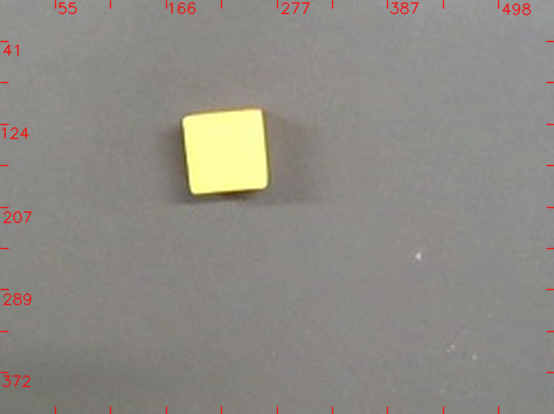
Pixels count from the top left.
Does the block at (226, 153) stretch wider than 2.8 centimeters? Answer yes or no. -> yes
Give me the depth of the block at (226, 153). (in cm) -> about 53 centimeters
